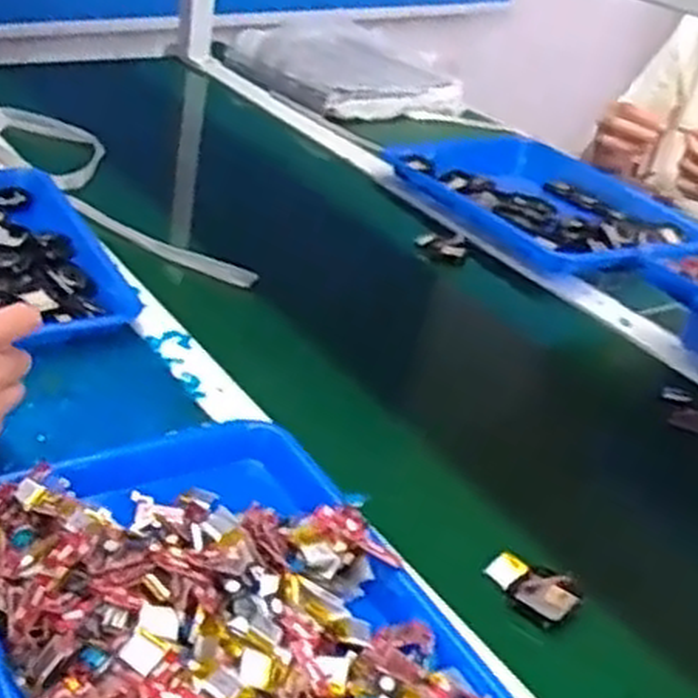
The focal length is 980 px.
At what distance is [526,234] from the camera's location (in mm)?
1035

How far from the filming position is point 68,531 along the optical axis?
549 millimetres

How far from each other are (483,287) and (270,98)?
0.537 meters

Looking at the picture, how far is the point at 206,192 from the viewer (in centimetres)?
155.9

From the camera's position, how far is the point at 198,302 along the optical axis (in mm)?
948

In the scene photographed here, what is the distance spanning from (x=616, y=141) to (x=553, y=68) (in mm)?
1110

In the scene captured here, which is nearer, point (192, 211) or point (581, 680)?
point (581, 680)

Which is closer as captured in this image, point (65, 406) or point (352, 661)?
point (352, 661)

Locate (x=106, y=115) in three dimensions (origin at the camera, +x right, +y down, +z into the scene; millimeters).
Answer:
(-366, -351, 1457)

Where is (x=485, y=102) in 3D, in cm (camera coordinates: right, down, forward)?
(28.4, -52.4, 217.8)

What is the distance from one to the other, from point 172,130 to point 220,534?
1.148 meters

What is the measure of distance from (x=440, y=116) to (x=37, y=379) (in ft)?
2.833

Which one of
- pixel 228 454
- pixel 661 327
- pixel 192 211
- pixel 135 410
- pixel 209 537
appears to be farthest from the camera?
pixel 192 211

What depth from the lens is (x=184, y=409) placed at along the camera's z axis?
0.742 m

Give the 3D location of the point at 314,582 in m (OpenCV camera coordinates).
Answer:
(-0.019, 0.129, 0.539)

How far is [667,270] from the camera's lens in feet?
2.778

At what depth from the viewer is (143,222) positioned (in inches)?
61.48

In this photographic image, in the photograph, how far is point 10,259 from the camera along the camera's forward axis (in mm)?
834

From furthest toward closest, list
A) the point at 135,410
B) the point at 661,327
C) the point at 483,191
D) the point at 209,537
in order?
the point at 483,191 → the point at 661,327 → the point at 135,410 → the point at 209,537

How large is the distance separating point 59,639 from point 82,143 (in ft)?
2.443

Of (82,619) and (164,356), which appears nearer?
(82,619)

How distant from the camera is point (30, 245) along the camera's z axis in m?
0.875

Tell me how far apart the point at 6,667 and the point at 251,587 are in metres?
0.132
